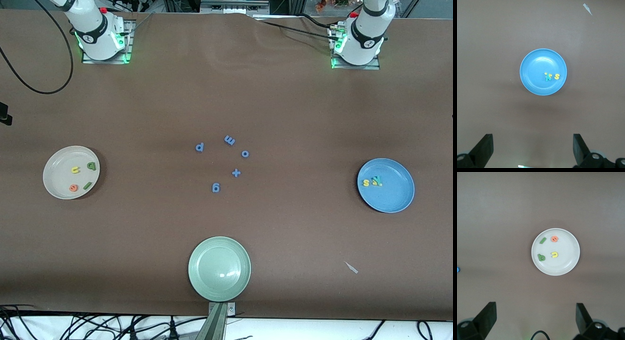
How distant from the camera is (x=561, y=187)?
20.42 inches

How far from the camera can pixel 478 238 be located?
1.929ft

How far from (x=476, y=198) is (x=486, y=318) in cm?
55.6

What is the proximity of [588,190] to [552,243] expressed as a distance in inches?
9.82

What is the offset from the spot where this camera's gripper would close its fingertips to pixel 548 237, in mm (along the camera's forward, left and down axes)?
(394, -36, -137)

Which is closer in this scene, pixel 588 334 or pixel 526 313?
pixel 588 334

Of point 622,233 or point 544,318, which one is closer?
point 622,233

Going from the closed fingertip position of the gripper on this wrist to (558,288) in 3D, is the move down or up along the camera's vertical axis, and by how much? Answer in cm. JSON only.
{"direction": "down", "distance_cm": 8.8}

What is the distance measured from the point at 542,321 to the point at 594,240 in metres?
0.45

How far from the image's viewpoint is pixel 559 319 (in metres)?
0.65

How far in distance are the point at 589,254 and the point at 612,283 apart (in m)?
0.17

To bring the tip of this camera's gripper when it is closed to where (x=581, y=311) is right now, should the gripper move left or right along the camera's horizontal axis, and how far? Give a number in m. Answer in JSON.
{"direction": "right", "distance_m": 0.043}

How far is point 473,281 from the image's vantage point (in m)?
0.64

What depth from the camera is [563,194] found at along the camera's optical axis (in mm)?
524

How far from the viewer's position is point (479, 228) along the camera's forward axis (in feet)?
1.90

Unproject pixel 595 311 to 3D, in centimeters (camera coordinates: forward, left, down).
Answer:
(62.3, -25.5, 26.3)

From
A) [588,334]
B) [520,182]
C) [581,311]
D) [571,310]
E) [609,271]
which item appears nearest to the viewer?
[588,334]

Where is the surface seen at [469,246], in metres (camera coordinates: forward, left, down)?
(0.599, 0.309, -0.042)

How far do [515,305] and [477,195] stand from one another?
50.6 cm

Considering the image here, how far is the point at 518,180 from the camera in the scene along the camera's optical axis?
526 millimetres

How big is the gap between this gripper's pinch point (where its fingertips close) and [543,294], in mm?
474

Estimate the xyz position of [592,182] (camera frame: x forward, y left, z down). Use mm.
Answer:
(506, -199, -281)

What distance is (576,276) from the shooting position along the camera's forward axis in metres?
0.59

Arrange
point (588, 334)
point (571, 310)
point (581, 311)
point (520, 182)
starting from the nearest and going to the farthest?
1. point (588, 334)
2. point (581, 311)
3. point (520, 182)
4. point (571, 310)

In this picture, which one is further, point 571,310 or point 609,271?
point 571,310

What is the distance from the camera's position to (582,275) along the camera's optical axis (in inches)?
23.25

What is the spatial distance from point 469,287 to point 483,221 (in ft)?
1.04
